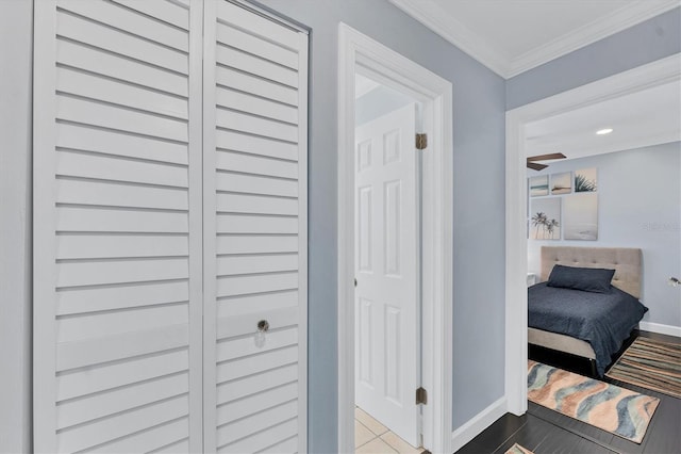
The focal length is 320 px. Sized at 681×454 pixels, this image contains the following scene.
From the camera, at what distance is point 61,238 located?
808 millimetres

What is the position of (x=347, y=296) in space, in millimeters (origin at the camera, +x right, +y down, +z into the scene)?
(29, 294, 1336)

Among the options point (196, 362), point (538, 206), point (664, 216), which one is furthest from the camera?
point (538, 206)

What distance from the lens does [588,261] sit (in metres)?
4.54

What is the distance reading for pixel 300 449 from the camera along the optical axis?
120 centimetres

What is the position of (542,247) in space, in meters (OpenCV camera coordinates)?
(3.24, 0.33, 5.09)

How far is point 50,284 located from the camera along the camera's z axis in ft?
2.59

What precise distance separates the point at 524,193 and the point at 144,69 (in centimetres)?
236

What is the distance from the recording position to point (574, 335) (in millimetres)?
2984

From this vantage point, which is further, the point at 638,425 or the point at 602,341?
the point at 602,341

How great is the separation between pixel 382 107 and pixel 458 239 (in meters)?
1.02

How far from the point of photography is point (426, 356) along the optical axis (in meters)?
1.86

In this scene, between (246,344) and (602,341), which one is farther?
(602,341)

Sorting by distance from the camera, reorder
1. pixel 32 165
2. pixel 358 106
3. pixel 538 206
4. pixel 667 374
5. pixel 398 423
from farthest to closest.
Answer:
pixel 538 206 → pixel 667 374 → pixel 358 106 → pixel 398 423 → pixel 32 165

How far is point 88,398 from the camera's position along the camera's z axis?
0.83 metres

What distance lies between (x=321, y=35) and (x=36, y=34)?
0.89 m

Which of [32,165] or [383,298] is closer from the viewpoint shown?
[32,165]

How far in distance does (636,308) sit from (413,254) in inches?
151

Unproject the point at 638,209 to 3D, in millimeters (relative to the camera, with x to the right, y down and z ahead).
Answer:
(3902, -230, 4145)

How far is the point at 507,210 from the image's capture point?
89.8 inches

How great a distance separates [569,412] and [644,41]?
2415 millimetres

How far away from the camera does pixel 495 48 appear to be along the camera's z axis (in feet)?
6.83

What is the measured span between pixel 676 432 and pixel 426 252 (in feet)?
6.81
